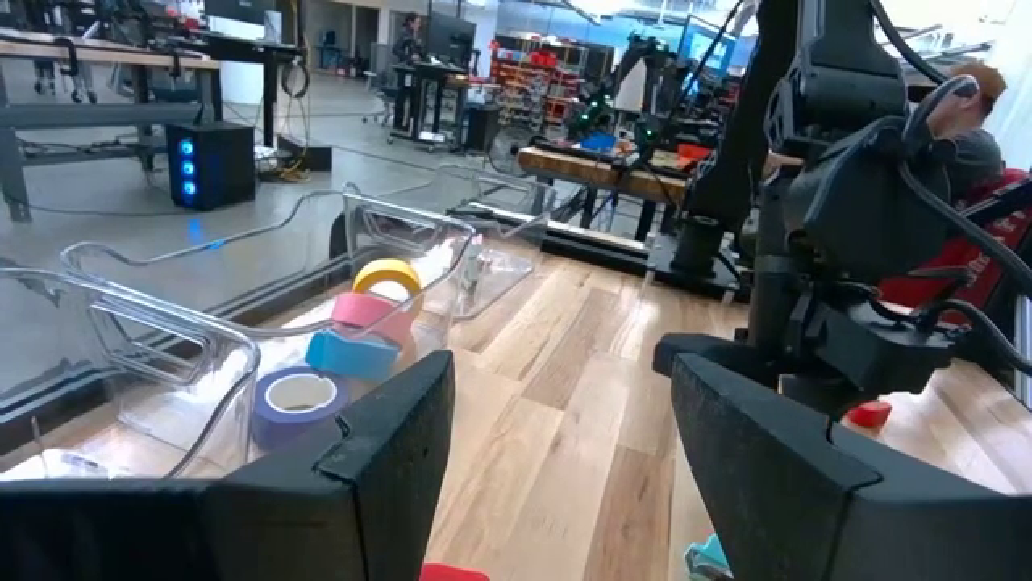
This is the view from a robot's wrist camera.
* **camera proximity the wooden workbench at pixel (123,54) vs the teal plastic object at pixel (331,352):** teal plastic object
